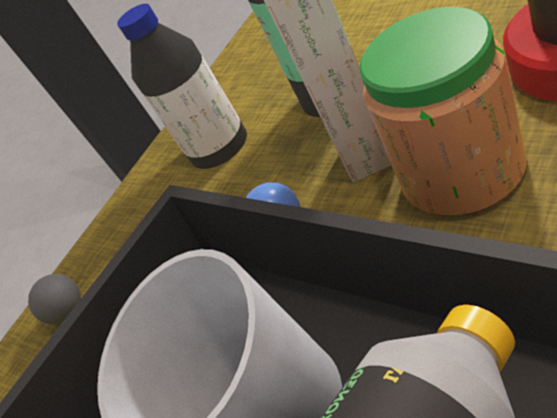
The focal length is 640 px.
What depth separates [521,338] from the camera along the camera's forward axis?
1.111ft

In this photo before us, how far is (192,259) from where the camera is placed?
0.920 ft

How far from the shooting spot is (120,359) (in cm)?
28.5

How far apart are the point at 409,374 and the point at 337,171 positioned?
10.95 inches

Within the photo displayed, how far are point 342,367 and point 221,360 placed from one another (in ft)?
0.280

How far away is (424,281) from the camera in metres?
0.345

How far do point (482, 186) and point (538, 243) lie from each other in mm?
46

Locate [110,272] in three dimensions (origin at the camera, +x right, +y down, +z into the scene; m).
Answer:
(-0.108, 0.040, 0.405)

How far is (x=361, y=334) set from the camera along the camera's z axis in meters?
0.382

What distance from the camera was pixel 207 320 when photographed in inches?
12.19

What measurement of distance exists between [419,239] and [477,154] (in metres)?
0.086

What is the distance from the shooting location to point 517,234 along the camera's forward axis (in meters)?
0.388

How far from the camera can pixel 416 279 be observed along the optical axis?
348mm

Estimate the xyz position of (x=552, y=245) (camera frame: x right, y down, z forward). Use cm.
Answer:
(16.0, 2.1, 37.3)

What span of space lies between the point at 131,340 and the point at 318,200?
0.225m

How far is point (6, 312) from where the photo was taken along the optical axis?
2.019 meters

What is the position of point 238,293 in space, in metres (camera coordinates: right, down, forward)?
(-0.018, 0.039, 0.294)
